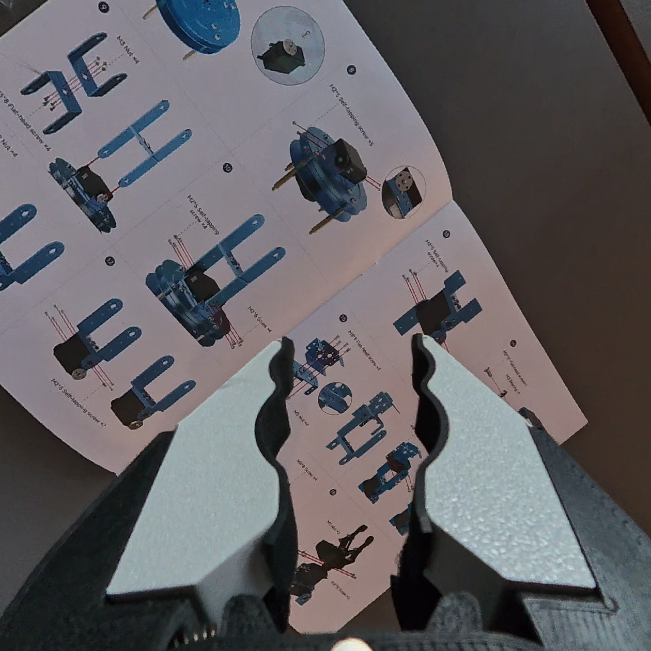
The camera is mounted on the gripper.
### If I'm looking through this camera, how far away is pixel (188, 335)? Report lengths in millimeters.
263 mm.

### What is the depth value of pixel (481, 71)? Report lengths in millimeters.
278 mm.

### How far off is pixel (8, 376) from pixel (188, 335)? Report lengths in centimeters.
10.3 cm.

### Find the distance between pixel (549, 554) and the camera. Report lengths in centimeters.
6.0 cm.

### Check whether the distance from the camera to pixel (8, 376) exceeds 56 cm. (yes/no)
No.

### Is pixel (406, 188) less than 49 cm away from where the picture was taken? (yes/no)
Yes.

